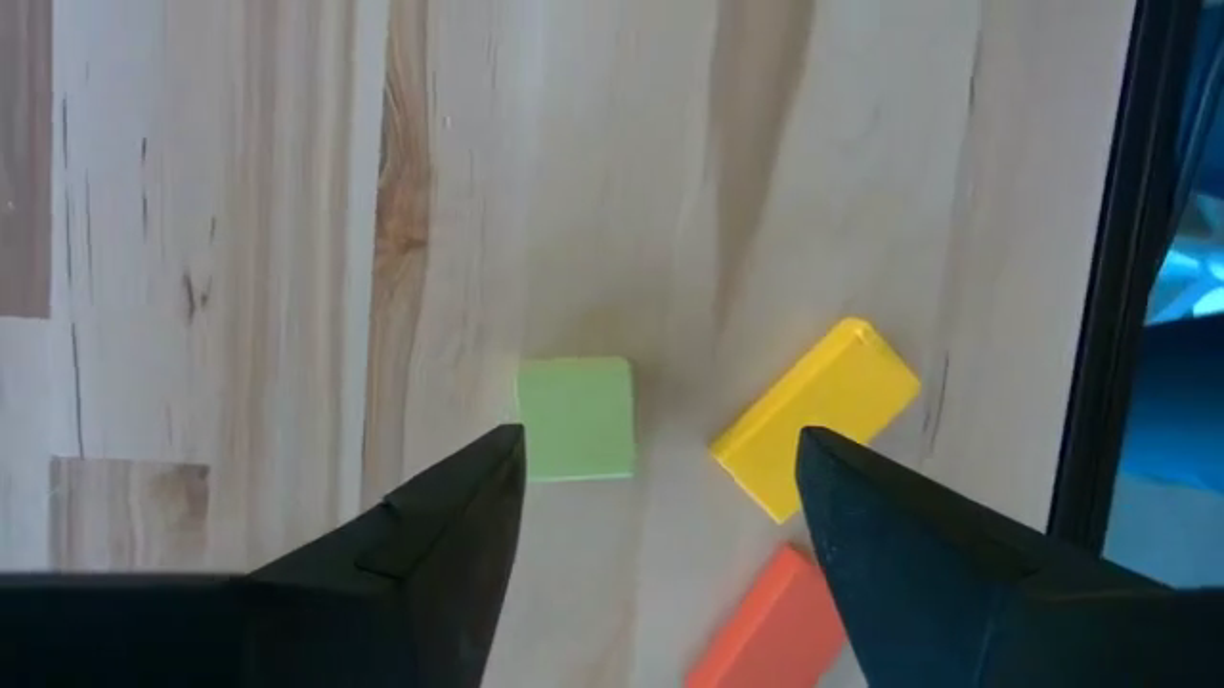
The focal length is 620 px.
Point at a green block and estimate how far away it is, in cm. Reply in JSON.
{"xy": [576, 390], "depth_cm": 17.0}
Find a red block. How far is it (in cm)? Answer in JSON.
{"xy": [775, 648], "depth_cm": 19.7}
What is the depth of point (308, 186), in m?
0.175
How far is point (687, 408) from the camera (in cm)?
19.3
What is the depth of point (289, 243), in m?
0.176
